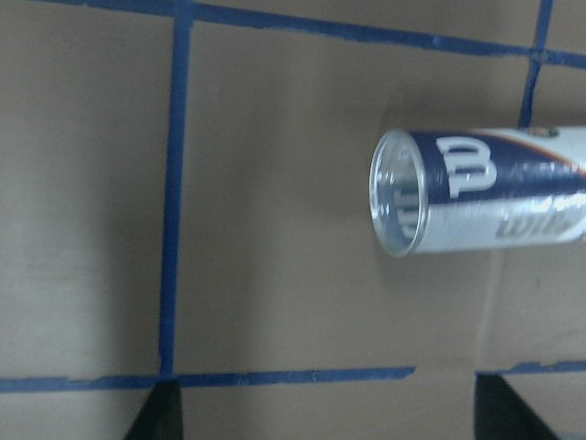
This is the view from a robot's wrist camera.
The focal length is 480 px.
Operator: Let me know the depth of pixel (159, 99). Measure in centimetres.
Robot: 27.8 cm.
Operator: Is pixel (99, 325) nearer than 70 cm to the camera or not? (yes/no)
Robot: Yes.
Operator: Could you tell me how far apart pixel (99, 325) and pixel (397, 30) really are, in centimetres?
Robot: 26.2 cm.
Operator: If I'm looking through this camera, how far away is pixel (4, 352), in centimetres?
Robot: 28.6 cm.
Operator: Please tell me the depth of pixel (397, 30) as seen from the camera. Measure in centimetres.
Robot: 30.2 cm.
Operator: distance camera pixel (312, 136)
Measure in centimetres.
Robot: 30.3 cm.
